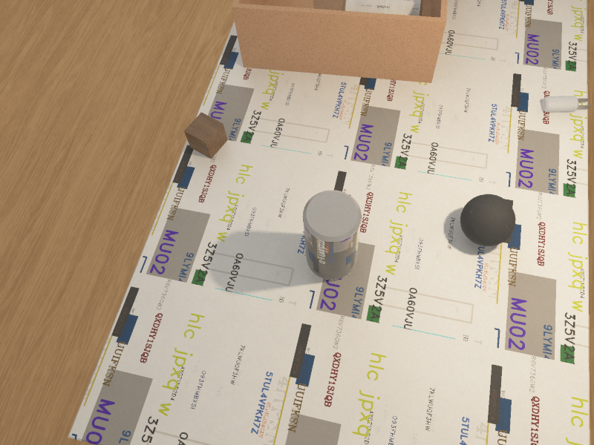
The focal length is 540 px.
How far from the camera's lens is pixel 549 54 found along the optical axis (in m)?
0.858

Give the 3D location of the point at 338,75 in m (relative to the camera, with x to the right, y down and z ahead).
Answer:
(0.067, -0.234, 0.860)

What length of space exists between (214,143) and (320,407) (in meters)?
0.393

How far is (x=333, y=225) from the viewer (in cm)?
60.0

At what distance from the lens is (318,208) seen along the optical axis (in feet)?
2.005

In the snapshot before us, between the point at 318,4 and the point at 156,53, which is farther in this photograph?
the point at 156,53

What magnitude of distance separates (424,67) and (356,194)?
9.10 inches

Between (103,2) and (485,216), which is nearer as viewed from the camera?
(485,216)

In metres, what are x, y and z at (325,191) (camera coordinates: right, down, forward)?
(0.033, -0.035, 0.622)

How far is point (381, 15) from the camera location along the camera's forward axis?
0.749 metres

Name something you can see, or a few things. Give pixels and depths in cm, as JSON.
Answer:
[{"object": "cube", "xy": [206, 135], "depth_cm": 76.9}, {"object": "can", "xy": [332, 233], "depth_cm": 59.5}, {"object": "ball", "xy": [488, 219], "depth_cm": 66.0}, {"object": "charger", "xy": [563, 104], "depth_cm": 78.9}]

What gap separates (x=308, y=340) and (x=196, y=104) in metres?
1.236

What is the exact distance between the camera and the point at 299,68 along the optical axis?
0.861 m

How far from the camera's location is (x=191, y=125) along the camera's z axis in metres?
0.778

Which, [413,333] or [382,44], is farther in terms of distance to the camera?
[382,44]

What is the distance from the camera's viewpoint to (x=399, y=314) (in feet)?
2.213

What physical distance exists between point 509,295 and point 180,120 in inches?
50.27

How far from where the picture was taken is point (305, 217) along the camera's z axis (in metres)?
0.608
